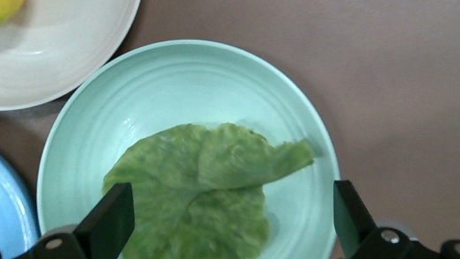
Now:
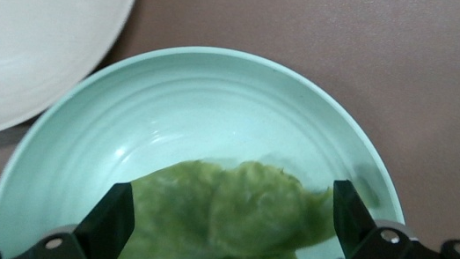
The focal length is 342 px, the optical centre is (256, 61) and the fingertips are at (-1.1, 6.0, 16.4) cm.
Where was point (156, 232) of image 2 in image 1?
[159, 175]
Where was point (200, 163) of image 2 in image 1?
[191, 125]
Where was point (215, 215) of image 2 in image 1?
[202, 162]
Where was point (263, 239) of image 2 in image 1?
[237, 177]
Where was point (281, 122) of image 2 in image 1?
[252, 95]
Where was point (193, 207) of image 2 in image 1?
[187, 157]
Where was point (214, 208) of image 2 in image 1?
[201, 157]
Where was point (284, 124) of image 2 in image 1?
[254, 96]
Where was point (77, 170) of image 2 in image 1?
[101, 132]
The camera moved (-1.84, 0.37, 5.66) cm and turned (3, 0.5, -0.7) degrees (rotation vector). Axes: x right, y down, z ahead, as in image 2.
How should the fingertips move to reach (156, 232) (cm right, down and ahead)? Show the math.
In image 1: (159, 175)
Lens distortion: small
With the camera's turn undone = (159, 175) rotated by (-3, -0.5, 0.7) degrees = (152, 194)
Disparity in y = 194 - 232 = -38 px
Pixels from centre = 194 - 61 = 133 px
Depth = (focal length * move down - pixels from centre * move ahead) / disparity = (342 * 0.37 - 133 * 5.66) / (-38) = (126.54 - 752.78) / (-38) = -626.24 / (-38) = 16.5 cm
Right of the camera = (x - centre x) * depth / focal length = (156 - 256) * 16.5 / 342 = -4.8 cm
Down from the camera = (y - centre y) * depth / focal length = (232 - 61) * 16.5 / 342 = 8.2 cm
Offset = (right, down, depth) - fingertips = (-4.8, 8.2, 16.5) - (-1.1, 6.0, 16.4) = (-3.7, 2.2, 0.1) cm
Would closing now pinch that exact spot? no
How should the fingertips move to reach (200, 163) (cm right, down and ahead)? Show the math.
In image 1: (191, 125)
Lens distortion: small
With the camera's turn undone = (191, 125) rotated by (-3, -0.5, 0.7) degrees = (186, 143)
Disparity in y = 143 - 163 = -20 px
Pixels from centre = 143 - 61 = 82 px
Depth = (focal length * move down - pixels from centre * move ahead) / disparity = (342 * 0.37 - 82 * 5.66) / (-20) = (126.54 - 464.12) / (-20) = -337.58 / (-20) = 16.9 cm
Right of the camera = (x - centre x) * depth / focal length = (200 - 256) * 16.9 / 342 = -2.8 cm
Down from the camera = (y - centre y) * depth / focal length = (163 - 61) * 16.9 / 342 = 5.0 cm
Offset = (right, down, depth) - fingertips = (-2.8, 5.0, 16.9) - (-1.1, 6.0, 16.4) = (-1.7, -1.0, 0.5) cm
Would closing now pinch that exact spot? maybe
